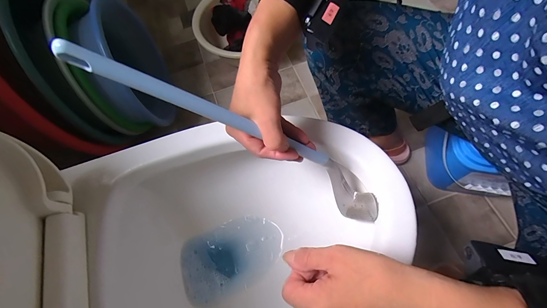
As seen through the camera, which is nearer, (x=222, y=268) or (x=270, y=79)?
(x=270, y=79)

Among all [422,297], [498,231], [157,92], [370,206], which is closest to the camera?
[422,297]

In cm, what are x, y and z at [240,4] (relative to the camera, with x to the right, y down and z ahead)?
(-12.3, -55.9, 99.2)

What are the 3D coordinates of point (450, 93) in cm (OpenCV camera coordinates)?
(19.2, -6.5, 28.8)

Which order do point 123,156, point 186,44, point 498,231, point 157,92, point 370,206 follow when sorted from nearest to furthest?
1. point 157,92
2. point 370,206
3. point 123,156
4. point 498,231
5. point 186,44

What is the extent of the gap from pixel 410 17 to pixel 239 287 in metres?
0.523

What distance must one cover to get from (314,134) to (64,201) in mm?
346

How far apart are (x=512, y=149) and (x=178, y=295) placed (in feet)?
1.577

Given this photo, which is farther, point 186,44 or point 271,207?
point 186,44

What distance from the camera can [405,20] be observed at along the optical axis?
0.404 meters

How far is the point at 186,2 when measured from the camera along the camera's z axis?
1149 millimetres

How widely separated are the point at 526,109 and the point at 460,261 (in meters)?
0.537

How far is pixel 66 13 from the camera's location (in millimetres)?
646

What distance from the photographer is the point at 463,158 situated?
0.577m

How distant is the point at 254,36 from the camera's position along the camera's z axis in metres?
0.279

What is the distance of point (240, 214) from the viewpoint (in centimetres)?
50.9

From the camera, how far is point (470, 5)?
10.00 inches

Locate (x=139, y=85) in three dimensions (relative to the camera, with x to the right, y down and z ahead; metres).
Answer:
(-0.116, -0.059, 0.232)

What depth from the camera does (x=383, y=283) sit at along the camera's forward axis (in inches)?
8.10

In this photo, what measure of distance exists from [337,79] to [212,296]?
1.403ft

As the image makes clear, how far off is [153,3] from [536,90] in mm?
1331

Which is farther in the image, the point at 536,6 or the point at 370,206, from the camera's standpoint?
the point at 370,206

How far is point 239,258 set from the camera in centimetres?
49.2
